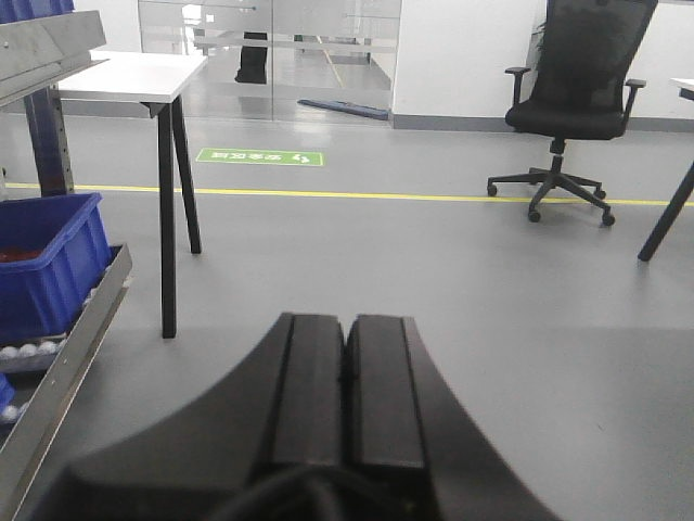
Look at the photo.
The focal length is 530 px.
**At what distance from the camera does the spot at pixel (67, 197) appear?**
Approx. 1.25 meters

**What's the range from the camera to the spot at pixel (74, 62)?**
Approx. 1.07 meters

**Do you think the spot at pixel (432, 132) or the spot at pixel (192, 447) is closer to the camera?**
The spot at pixel (192, 447)

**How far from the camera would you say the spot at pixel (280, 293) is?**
Approx. 1.83 meters

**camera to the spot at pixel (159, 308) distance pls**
Approx. 1.73 meters

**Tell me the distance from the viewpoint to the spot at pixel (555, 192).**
Approx. 2.93 meters

